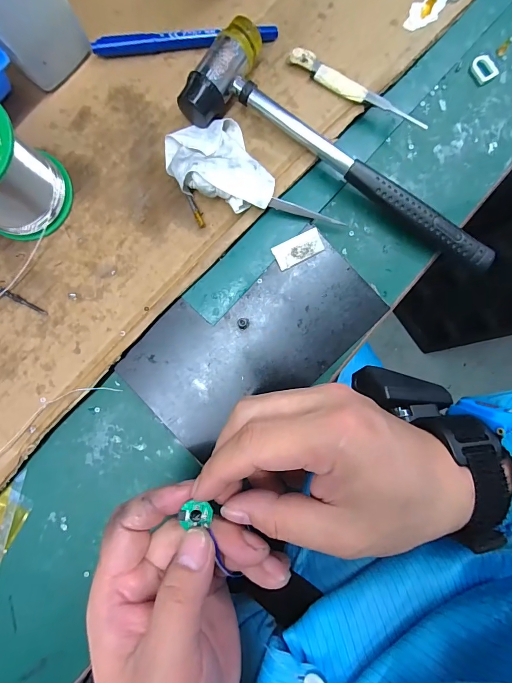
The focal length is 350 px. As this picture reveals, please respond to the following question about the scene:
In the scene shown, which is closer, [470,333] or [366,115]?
[366,115]

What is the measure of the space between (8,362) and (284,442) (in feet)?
0.74

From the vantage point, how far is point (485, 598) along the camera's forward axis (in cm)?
19.2

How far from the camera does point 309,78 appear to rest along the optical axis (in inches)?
10.87

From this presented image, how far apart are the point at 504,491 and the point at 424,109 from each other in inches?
11.36

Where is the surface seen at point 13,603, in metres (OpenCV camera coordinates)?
(-0.183, 0.199, 0.266)

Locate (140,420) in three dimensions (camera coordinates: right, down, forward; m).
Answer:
(-0.090, 0.061, 0.272)

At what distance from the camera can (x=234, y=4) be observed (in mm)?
278

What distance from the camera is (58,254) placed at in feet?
0.88

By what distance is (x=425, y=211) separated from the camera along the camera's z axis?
0.27 m

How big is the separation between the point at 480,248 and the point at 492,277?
53.4cm

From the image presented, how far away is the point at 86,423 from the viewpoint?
0.27 metres

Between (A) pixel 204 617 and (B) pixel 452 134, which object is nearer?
(A) pixel 204 617

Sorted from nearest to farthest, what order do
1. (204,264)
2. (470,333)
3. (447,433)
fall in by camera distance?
1. (447,433)
2. (204,264)
3. (470,333)

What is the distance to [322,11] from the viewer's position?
0.28 metres

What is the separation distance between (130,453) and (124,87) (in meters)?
0.28

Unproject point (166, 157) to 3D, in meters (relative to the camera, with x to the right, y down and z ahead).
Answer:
(-0.069, -0.141, 0.270)

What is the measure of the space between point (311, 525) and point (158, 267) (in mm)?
201

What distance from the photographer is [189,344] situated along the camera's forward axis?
10.79 inches

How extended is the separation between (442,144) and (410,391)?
8.18 inches

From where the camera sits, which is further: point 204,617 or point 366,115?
point 366,115

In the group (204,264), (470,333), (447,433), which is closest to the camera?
(447,433)

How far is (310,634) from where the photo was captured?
216mm
